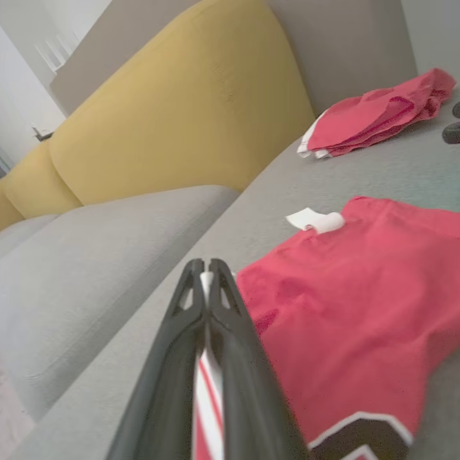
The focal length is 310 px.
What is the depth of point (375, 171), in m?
0.322
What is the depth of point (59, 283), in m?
0.611
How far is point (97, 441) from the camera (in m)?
0.224
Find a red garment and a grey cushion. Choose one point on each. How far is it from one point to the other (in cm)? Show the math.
Red garment: pixel (371, 294), depth: about 17.3 cm
Grey cushion: pixel (67, 286), depth: about 58.1 cm
Gap in the image plane: about 35.5 cm
Depth gap = 58.1 - 17.3 = 40.8 cm
Total distance = sqrt(gap in the image plane^2 + depth gap^2) = sqrt(35.5^2 + 40.8^2) = 54.1 cm
